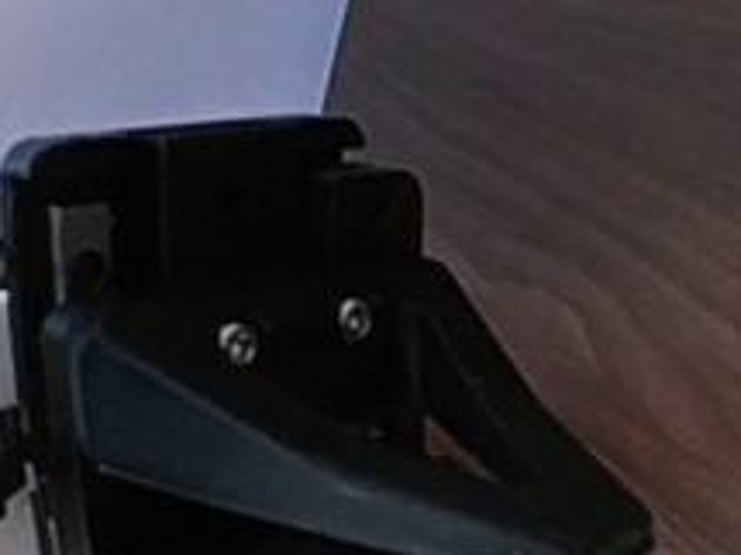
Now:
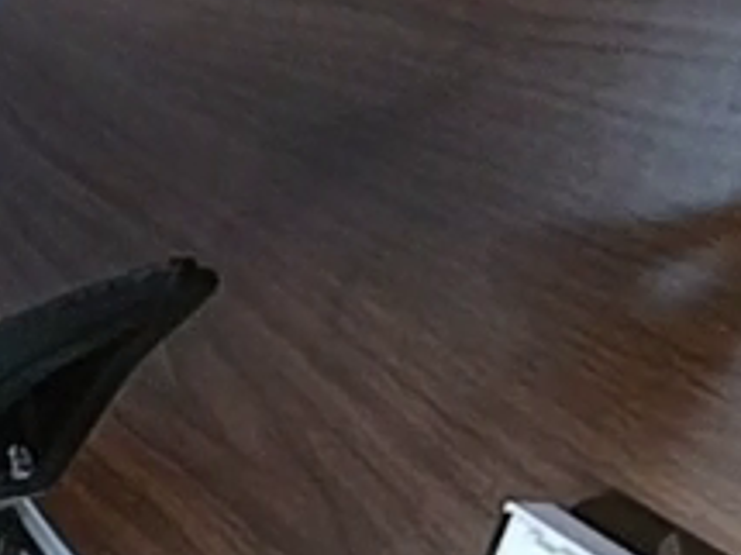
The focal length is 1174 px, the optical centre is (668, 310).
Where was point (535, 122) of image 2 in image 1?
out of view
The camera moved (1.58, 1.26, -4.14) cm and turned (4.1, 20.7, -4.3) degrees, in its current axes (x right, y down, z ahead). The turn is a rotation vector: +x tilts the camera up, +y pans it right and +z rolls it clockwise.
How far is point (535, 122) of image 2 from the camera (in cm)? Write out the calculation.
Match in image 1: out of view, so can't triangulate
Estimated depth ≈ 31.3 cm
